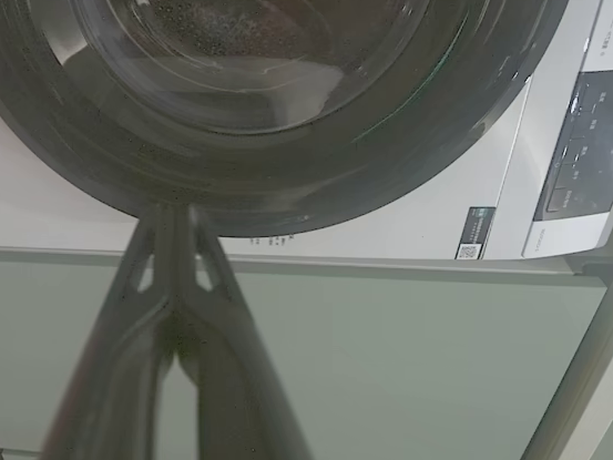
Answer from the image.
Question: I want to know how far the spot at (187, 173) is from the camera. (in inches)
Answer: 20.1 inches

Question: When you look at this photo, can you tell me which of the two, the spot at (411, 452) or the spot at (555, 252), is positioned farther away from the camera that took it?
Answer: the spot at (411, 452)

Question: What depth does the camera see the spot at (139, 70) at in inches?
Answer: 19.5 inches

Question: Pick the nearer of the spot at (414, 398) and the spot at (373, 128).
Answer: the spot at (373, 128)

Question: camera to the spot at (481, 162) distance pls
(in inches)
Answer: 22.2 inches

